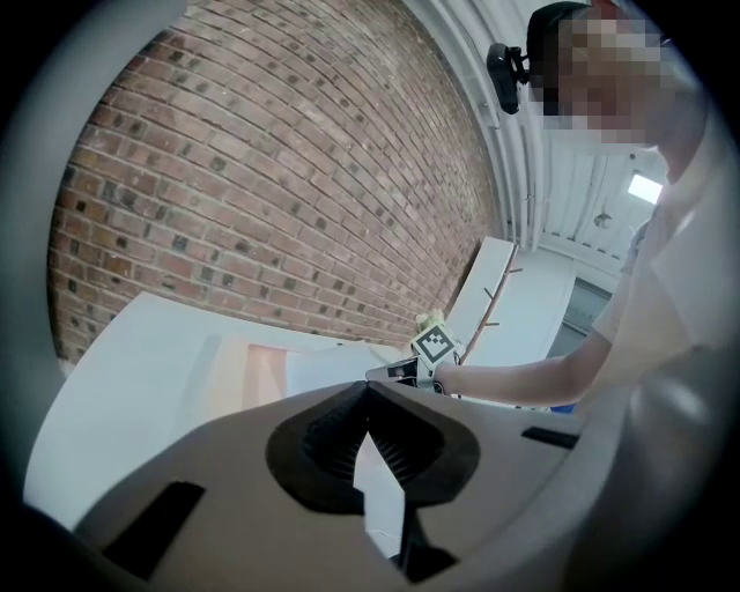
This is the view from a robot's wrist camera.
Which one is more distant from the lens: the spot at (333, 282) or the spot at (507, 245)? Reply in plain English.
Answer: The spot at (507, 245).
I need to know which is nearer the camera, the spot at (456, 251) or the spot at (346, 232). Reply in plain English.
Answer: The spot at (346, 232).
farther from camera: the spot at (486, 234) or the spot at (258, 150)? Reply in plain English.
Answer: The spot at (486, 234) is deeper.
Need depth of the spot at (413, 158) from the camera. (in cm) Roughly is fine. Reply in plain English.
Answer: Looks like 67 centimeters.
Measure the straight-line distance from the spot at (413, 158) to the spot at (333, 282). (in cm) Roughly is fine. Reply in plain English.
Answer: Somewhere around 68 centimeters.
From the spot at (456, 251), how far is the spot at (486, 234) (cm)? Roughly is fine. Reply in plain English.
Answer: I get 71 centimeters.
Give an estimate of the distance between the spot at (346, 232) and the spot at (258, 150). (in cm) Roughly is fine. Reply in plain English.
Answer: About 39 centimeters, straight-line.
